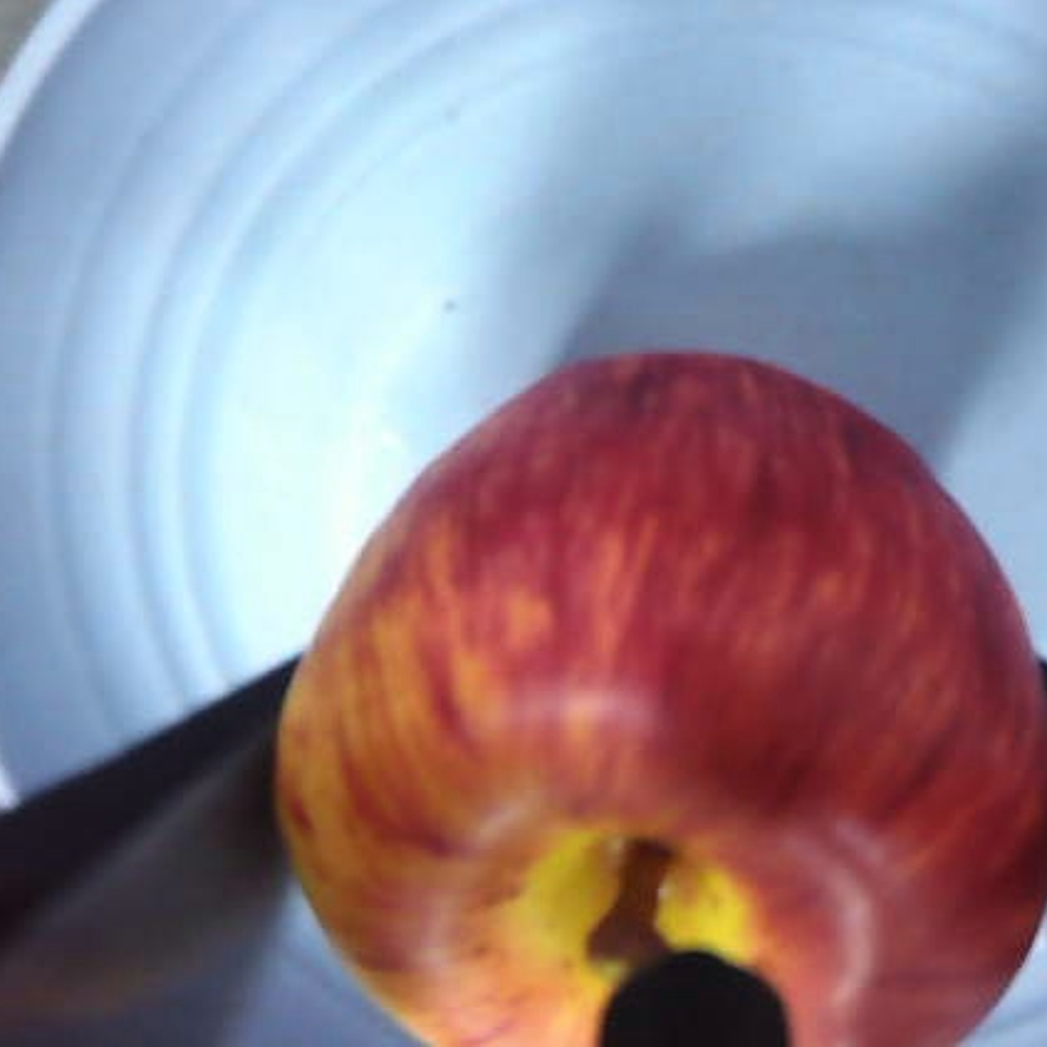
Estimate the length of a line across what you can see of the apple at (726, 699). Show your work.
Physical size ≈ 6.3 cm
Endpoints: (288, 699), (1045, 699)
Apparent size = 1045 - 288 = 757 px
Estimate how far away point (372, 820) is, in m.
0.085
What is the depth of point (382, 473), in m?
0.153
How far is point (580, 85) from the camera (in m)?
0.136
